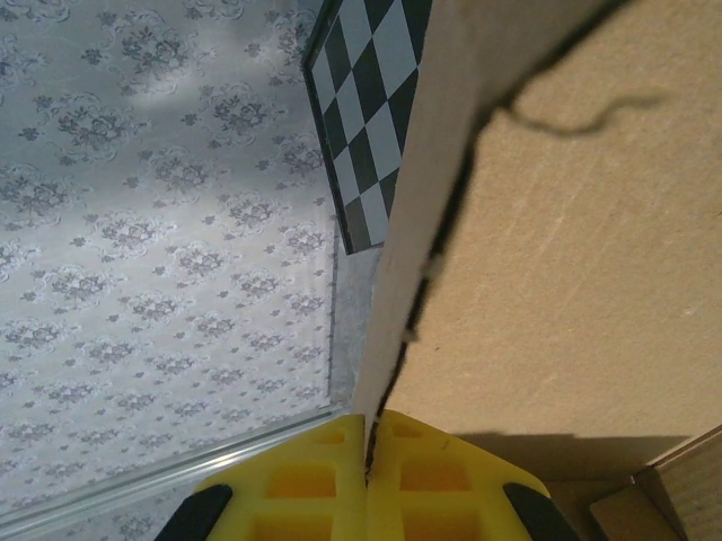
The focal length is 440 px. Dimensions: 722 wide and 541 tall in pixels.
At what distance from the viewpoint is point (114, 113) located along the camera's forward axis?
0.38m

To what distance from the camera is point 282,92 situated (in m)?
0.43

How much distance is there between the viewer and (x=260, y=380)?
2.350 feet

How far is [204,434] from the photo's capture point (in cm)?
75.4

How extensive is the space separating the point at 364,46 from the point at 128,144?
25.6cm

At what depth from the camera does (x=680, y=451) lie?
0.565ft

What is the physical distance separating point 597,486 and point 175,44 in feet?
1.40

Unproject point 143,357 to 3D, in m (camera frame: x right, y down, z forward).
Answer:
(-0.292, 0.116, 0.584)

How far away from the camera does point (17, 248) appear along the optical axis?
0.43 metres

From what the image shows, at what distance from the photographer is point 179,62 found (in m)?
0.38

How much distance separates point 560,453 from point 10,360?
1.928 ft

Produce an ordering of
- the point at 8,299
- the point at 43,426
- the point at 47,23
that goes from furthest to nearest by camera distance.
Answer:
the point at 43,426, the point at 8,299, the point at 47,23

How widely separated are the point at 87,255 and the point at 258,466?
0.48m

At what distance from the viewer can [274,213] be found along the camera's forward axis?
1.704 ft

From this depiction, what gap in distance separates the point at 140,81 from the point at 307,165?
0.592ft

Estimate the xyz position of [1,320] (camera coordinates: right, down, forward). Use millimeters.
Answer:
(-387, 53, 467)

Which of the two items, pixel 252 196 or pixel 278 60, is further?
pixel 252 196

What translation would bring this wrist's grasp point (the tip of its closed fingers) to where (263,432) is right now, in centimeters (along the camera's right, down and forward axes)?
(-18.4, 26.2, 71.5)

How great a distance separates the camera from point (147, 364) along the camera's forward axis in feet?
1.95

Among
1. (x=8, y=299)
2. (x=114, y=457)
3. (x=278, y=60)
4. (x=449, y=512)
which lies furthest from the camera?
(x=114, y=457)

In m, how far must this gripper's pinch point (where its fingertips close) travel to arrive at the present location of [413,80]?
0.20

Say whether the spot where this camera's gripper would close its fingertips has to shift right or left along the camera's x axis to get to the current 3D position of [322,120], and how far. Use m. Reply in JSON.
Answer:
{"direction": "left", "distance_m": 0.036}

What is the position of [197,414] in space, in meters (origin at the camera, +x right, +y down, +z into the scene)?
(-0.267, 0.233, 0.711)

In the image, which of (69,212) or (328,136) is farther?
(69,212)

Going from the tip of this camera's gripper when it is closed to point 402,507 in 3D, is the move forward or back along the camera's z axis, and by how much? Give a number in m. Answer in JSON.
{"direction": "back", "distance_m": 0.035}

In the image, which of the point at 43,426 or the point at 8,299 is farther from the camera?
the point at 43,426

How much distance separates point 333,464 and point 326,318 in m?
0.61
